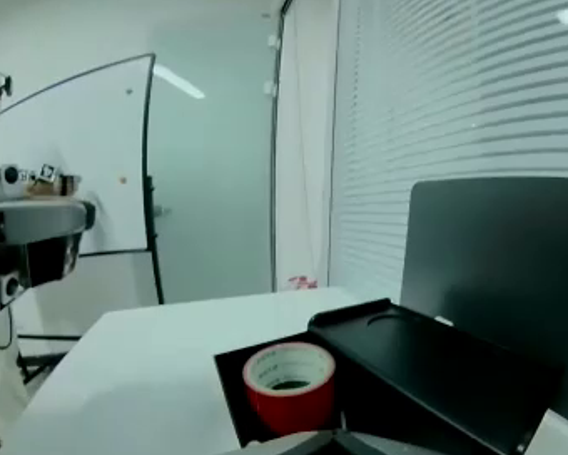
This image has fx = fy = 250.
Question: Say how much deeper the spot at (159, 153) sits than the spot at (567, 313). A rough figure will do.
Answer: 5 ft

